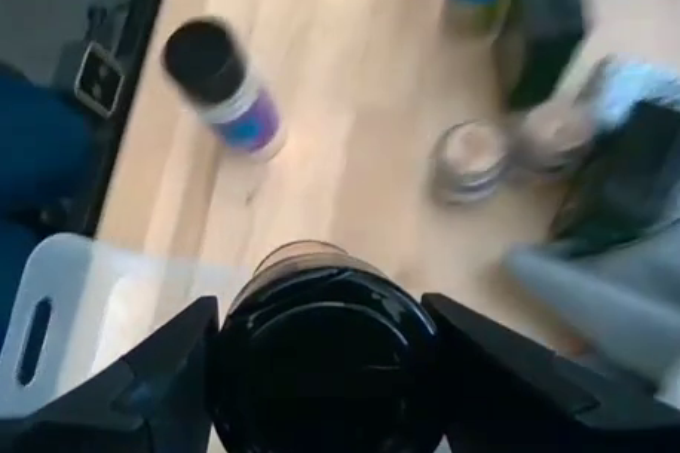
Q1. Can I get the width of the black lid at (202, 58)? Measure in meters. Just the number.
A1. 0.038

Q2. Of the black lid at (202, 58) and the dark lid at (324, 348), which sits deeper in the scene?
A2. black lid

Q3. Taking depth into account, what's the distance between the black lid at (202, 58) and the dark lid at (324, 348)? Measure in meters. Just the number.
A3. 0.219

